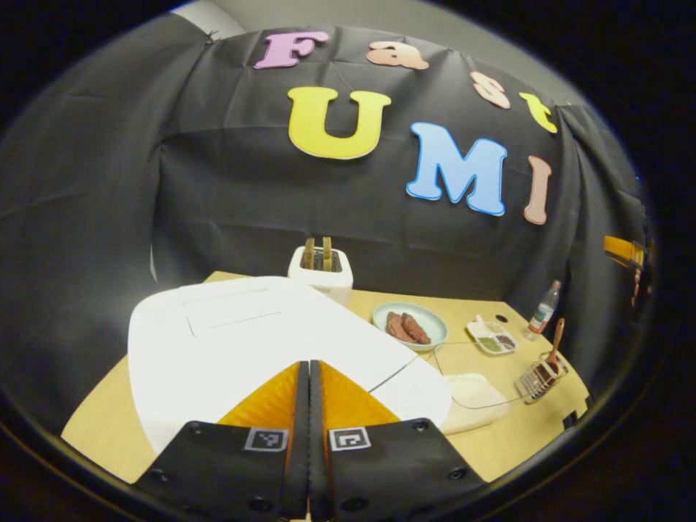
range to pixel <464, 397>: 358 millimetres
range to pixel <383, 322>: 613 millimetres
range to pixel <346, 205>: 712 millimetres
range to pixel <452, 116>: 593 millimetres
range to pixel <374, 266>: 793 millimetres
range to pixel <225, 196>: 669 millimetres
